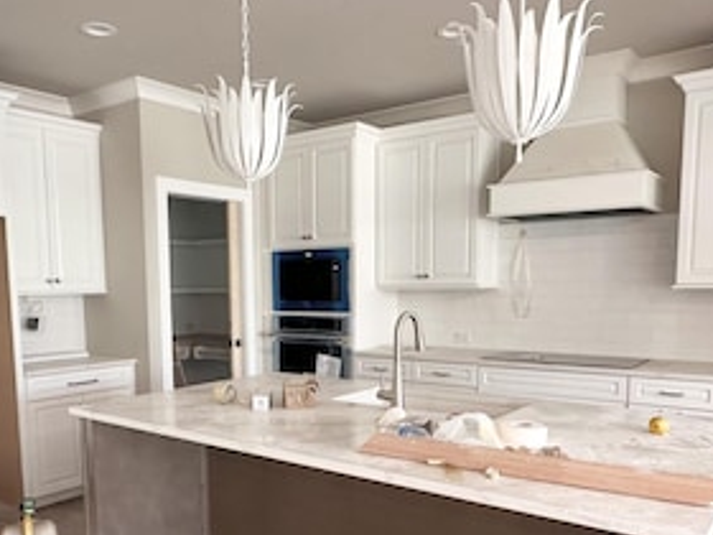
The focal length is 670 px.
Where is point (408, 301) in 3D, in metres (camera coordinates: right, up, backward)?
(0.38, -0.30, -5.19)

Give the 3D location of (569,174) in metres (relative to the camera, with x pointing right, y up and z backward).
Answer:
(1.20, 0.49, -4.04)

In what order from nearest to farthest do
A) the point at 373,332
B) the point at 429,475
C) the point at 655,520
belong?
the point at 655,520 → the point at 429,475 → the point at 373,332

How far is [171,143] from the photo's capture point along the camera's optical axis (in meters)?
4.54

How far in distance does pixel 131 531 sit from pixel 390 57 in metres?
2.91

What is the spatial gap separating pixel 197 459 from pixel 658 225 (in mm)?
3026

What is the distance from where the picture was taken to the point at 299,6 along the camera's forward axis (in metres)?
3.31

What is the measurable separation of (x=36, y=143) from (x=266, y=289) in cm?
184

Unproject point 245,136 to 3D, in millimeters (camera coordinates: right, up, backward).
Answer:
(-399, 438, -2448)

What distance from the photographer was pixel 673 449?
1.91 metres

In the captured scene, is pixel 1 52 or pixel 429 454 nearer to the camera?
pixel 429 454

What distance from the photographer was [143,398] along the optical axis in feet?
9.13

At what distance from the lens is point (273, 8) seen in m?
3.33

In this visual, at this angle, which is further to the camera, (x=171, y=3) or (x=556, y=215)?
(x=556, y=215)

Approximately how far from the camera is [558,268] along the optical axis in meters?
4.57

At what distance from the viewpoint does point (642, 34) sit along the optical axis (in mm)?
3869

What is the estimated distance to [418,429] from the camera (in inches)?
80.7

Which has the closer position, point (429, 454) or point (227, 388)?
point (429, 454)

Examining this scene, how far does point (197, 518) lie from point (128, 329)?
6.04 feet

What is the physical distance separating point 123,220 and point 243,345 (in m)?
1.25

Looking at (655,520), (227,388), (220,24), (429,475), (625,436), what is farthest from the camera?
(220,24)

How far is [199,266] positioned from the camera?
6424 mm

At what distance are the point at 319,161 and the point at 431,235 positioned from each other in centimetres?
98
